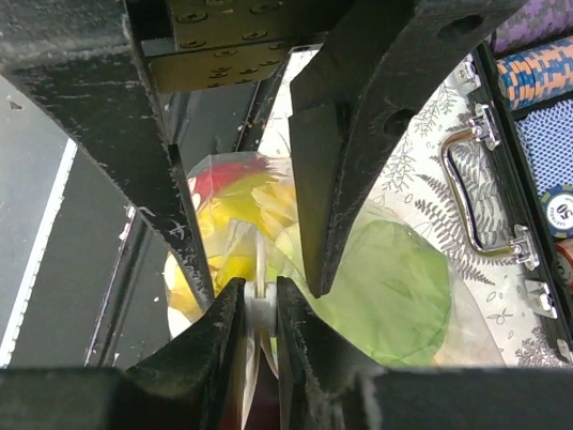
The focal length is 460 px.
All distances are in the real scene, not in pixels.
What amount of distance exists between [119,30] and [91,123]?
0.03 metres

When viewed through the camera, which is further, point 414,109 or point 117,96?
point 414,109

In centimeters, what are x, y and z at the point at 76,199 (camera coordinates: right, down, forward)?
(-16.8, -1.2, 36.1)

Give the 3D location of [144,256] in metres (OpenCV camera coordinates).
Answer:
(-0.114, 0.033, 0.365)

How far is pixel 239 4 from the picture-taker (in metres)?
0.09

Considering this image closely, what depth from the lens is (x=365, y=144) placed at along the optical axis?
0.12 meters

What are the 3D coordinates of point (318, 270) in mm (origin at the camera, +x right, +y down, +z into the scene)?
(10, 19, 156)

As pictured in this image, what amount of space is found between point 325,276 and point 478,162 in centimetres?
27.4

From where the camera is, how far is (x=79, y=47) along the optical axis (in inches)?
2.61

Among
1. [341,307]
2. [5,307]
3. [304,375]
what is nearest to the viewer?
[304,375]

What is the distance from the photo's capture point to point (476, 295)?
0.38 m

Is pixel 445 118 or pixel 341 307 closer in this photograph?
pixel 341 307

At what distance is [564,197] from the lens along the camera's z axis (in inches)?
14.04

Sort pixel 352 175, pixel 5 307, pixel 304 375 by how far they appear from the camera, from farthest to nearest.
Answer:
pixel 5 307, pixel 352 175, pixel 304 375

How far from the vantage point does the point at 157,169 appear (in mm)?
106

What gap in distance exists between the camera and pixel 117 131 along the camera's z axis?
9.0 centimetres

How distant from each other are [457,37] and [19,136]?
0.37 m

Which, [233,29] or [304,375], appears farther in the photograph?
[233,29]

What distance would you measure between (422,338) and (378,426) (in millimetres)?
191

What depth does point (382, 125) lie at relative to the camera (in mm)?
112

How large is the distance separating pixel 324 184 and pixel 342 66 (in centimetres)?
3.5

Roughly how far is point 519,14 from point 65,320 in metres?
0.41

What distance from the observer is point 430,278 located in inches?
8.73
